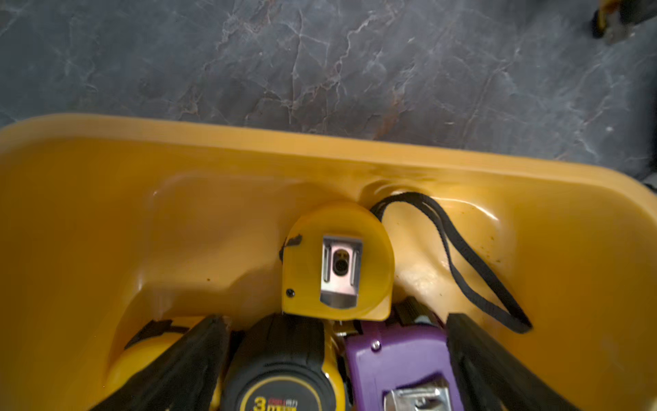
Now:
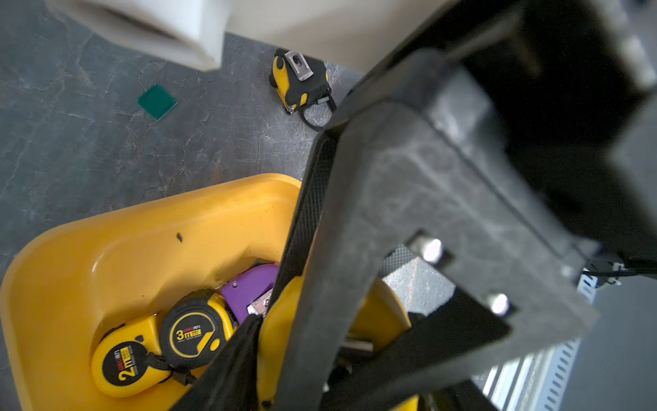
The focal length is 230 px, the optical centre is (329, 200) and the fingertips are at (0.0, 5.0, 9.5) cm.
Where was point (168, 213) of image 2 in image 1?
[289, 161]
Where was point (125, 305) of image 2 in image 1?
[177, 283]
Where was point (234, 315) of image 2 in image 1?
[354, 398]
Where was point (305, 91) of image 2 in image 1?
out of view
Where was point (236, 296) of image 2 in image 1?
[371, 368]
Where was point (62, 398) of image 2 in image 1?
out of view
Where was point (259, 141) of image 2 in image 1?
[489, 80]
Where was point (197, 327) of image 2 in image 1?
[292, 404]
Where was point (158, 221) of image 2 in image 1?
[269, 166]
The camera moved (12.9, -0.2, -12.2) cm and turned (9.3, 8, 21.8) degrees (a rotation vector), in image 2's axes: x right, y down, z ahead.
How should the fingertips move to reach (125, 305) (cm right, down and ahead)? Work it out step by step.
In image 1: (177, 283)
Lens distortion: small
With the camera's turn undone = (177, 283) rotated by (-9.3, -8, -21.8) degrees = (168, 410)
Disparity in y = 410 - 305 = 105 px
Pixels from centre = 410 - 200 = 210 px
Depth = (focal length * move down - pixels from centre * move ahead) / disparity = (230 * (-0.2) - 210 * (-12.2)) / 105 = (-46 - (-2562)) / 105 = 2516 / 105 = 24.0 cm
Right of the camera ≈ -21.5 cm
Down from the camera ≈ 10.2 cm
From the fingertips = (right, down, depth) - fingertips = (-21.5, 10.2, 24.0) - (0.0, 5.0, 9.5) = (-21.5, 5.2, 14.5) cm
Would closing now pinch that exact spot? no
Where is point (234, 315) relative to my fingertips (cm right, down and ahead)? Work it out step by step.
In image 1: (354, 398)
Lens distortion: small
With the camera's turn undone = (354, 398) rotated by (-9.3, -8, -21.8) degrees = (413, 443)
Disparity in x = 413 - 234 = 179 px
Pixels from centre = 413 - 329 = 84 px
Depth = (focal length * move right - pixels from centre * move ahead) / disparity = (230 * 12.9 - 84 * (-12.2)) / 179 = (2967 - (-1024.8)) / 179 = 3991.8 / 179 = 22.3 cm
Right of the camera ≈ -9.3 cm
Down from the camera ≈ 10.4 cm
From the fingertips = (right, down, depth) - fingertips = (-9.3, 10.4, 22.3) - (0.0, 5.0, 9.5) = (-9.3, 5.4, 12.8) cm
Would closing now pinch that exact spot? no
